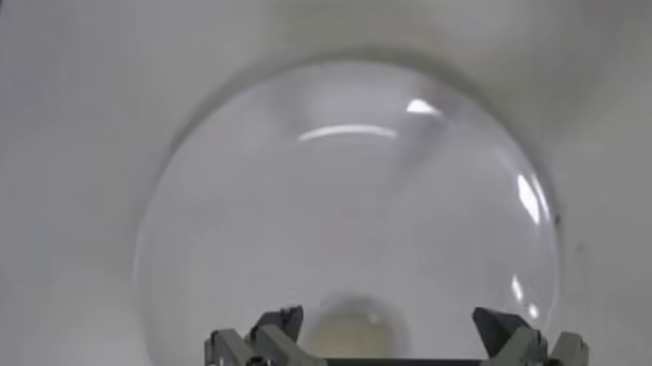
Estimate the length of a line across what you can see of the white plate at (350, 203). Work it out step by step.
Actual size ≈ 31.8 cm
Edge pixels: (137, 287), (531, 169)
Size in pixels = √((531 − 137)² + (287 − 169)²) = 411 px
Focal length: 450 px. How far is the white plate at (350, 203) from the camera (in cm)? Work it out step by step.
Distance = focal length × actual size ÷ size in pixels = 450 × 31.8 ÷ 411 = 34.8 cm
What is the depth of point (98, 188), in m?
0.324
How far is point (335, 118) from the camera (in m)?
0.342
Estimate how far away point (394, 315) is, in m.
0.360
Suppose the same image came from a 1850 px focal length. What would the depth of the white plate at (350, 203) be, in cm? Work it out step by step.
Distance = focal length × actual size ÷ size in pixels = 1850 × 31.8 ÷ 411 = 143.1 cm
